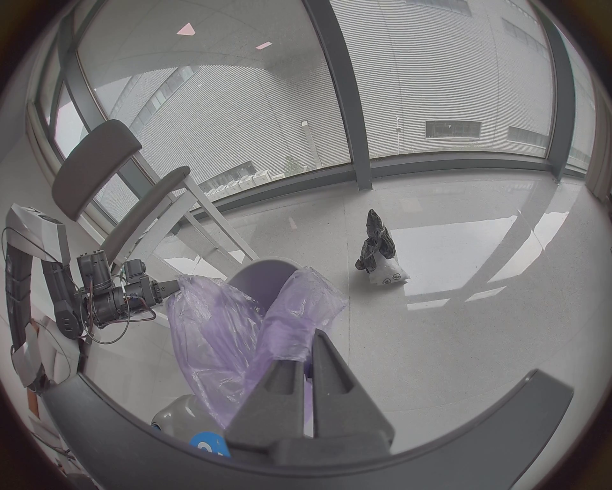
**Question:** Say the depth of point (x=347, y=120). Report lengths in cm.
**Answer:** approximately 48.0 cm

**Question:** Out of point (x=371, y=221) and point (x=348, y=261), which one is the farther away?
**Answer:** point (x=348, y=261)

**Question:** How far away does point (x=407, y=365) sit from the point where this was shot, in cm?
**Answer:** approximately 29.5 cm

